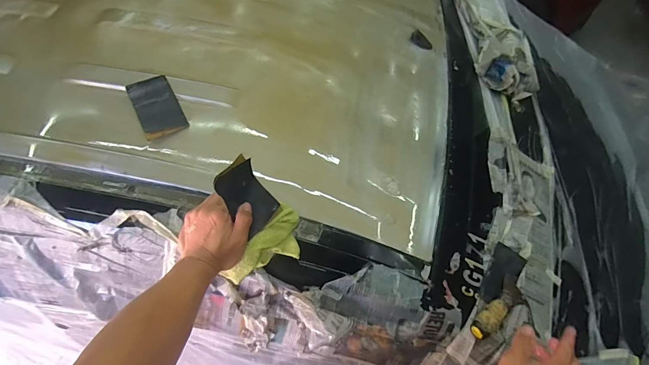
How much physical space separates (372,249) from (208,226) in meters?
0.265

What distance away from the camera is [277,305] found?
0.554m

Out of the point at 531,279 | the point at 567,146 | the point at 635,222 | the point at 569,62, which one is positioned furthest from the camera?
the point at 569,62

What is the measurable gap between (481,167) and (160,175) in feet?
2.076

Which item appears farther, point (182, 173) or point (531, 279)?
point (531, 279)

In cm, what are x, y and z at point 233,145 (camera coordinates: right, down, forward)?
(-15.6, -6.4, 57.4)

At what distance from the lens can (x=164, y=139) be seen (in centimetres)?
56.8

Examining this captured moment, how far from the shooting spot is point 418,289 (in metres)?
0.552

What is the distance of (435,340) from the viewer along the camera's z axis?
575mm

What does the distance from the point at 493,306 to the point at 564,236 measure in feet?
1.111

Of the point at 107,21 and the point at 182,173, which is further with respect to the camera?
the point at 107,21

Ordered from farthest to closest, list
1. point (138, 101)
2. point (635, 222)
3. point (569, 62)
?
1. point (569, 62)
2. point (635, 222)
3. point (138, 101)

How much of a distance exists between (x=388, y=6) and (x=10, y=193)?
0.873 meters

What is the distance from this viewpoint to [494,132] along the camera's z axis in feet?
2.505

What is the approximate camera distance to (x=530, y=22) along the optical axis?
1.385m

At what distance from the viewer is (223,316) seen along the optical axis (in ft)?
1.971

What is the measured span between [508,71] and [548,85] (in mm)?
372

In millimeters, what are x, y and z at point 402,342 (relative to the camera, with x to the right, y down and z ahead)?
(137, 281, 579)

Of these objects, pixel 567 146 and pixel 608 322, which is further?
pixel 567 146

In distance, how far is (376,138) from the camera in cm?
63.9

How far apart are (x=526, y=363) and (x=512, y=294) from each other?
0.199 metres

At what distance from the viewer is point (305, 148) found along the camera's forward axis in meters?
0.604

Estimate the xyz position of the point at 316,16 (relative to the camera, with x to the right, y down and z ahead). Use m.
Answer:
(-0.019, -0.397, 0.793)
